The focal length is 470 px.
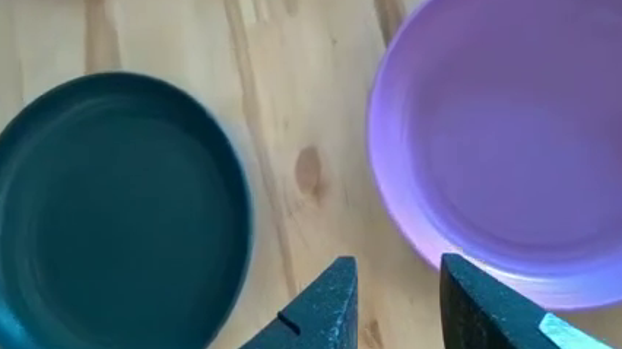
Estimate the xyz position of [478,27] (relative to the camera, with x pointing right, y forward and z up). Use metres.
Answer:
(0.100, 0.277, 0.088)

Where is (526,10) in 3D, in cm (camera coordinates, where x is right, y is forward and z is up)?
(12.8, 27.3, 9.7)

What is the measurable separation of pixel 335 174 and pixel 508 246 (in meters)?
0.112

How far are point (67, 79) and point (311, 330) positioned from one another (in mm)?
353

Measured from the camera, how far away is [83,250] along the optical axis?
325 millimetres

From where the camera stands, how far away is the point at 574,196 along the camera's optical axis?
25.5cm

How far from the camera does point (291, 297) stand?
29.2 cm

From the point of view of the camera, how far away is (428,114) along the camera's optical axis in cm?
28.2

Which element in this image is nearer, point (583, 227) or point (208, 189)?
point (583, 227)

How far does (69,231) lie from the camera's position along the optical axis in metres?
0.329

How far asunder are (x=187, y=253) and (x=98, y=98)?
11.8 centimetres

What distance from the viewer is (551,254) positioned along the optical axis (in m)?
0.252

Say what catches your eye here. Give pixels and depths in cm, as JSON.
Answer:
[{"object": "purple plate", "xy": [565, 164], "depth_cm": 25.9}]

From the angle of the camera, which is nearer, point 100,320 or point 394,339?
point 394,339

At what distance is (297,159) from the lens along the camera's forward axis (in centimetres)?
30.4

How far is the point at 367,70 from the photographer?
11.83 inches

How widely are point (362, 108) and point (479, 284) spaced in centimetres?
22.2

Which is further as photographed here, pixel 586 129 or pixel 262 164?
pixel 262 164
